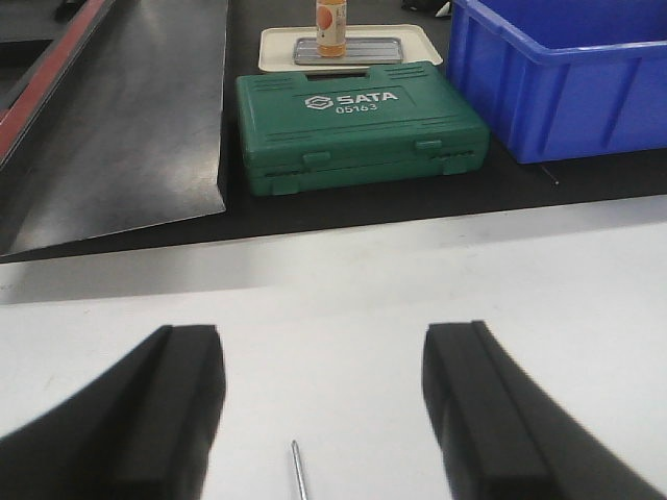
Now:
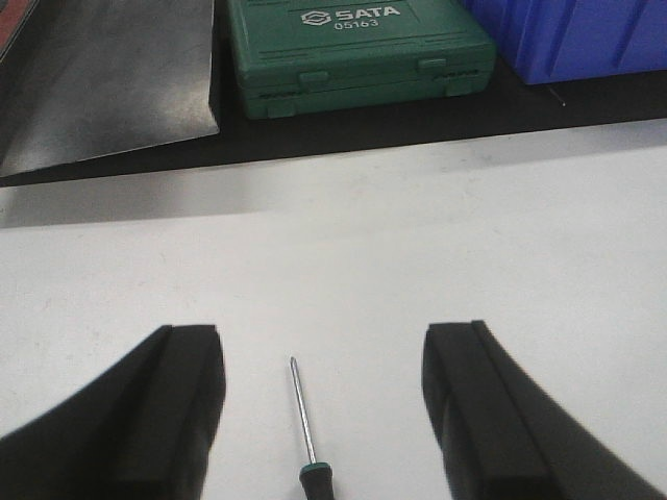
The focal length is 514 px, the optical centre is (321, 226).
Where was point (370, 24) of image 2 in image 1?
[369, 108]
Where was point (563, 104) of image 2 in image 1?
[556, 182]
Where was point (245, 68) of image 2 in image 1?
[251, 149]
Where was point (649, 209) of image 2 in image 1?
[647, 286]
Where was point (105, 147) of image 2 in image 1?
[115, 225]
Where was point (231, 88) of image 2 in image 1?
[238, 166]
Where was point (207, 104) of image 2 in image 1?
[215, 183]
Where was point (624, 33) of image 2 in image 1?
[611, 116]
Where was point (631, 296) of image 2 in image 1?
[633, 375]
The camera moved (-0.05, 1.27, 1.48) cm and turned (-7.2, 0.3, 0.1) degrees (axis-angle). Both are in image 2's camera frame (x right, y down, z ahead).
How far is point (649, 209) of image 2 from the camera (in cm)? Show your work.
Match in image 1: (647, 286)
Lens distortion: small
Without the rotation = (647, 286) rotated by (7.2, -0.3, -0.1) degrees = (641, 220)
Parallax in y = 220 - 209 = 11 px
Pixels from centre = 220 - 226 = -6 px
Depth = (focal length * move down - pixels from centre * move ahead) / parallax = (514 * 1.27 - (-6) * 1.48) / 11 = (652.78 - (-8.88)) / 11 = 661.66 / 11 = 60.2 cm
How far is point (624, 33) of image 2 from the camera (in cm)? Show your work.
Match in image 1: (611, 116)
Lens distortion: small
Without the rotation = (611, 116) rotated by (7.2, -0.3, -0.1) degrees = (618, 46)
Parallax in y = 46 - 33 = 13 px
Pixels from centre = 46 - 226 = -180 px
Depth = (focal length * move down - pixels from centre * move ahead) / parallax = (514 * 1.27 - (-180) * 1.48) / 13 = (652.78 - (-266.4)) / 13 = 919.18 / 13 = 70.7 cm
